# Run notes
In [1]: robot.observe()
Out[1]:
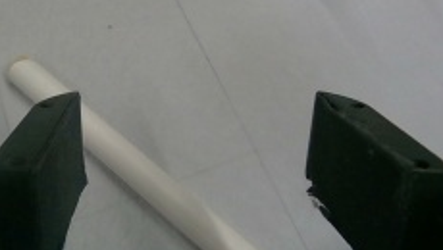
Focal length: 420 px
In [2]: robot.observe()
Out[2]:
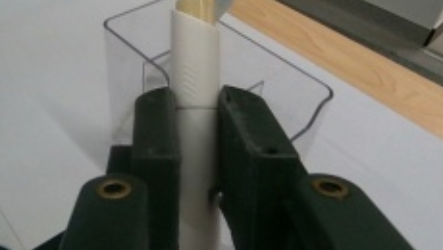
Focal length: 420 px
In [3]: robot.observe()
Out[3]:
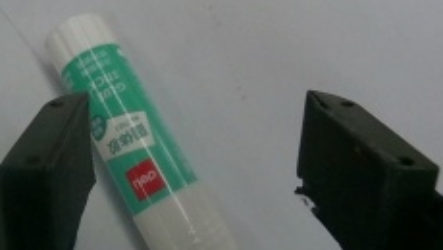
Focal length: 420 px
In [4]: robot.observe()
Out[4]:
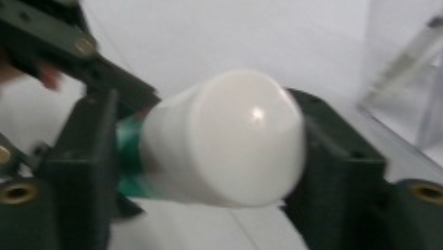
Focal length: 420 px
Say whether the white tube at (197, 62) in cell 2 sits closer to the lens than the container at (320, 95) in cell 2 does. yes
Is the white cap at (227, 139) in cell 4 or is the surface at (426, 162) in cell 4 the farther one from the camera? the surface at (426, 162) in cell 4
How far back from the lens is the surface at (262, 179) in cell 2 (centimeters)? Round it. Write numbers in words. eight centimetres
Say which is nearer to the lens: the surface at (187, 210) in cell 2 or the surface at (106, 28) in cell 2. the surface at (187, 210) in cell 2
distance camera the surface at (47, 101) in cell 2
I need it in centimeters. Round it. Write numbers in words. thirty-three centimetres
